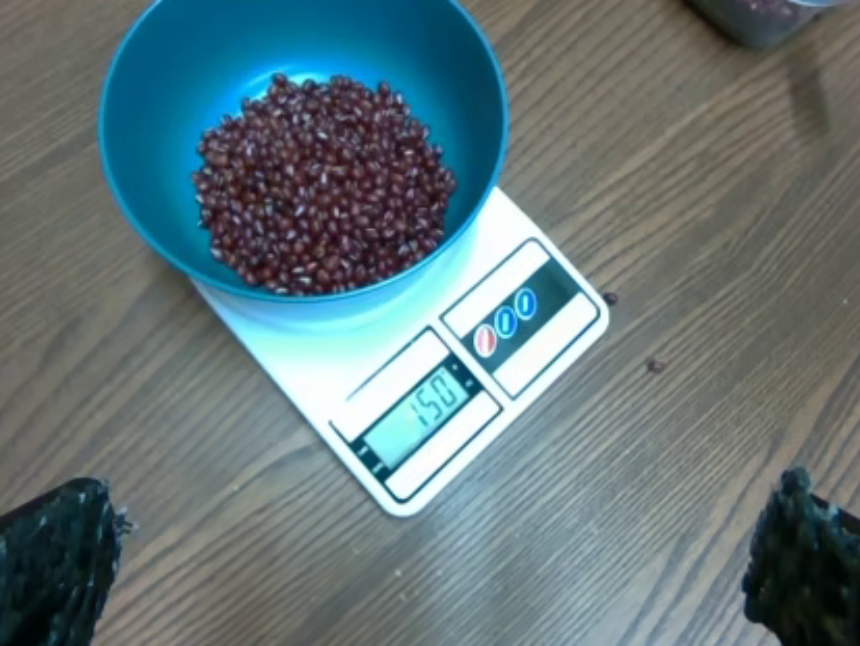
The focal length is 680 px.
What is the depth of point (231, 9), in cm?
31.2
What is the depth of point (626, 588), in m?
0.33
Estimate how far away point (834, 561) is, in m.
0.08
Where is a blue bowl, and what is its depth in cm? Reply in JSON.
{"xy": [308, 9], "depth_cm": 32.6}
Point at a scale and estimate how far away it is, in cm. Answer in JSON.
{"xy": [410, 370], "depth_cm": 32.8}
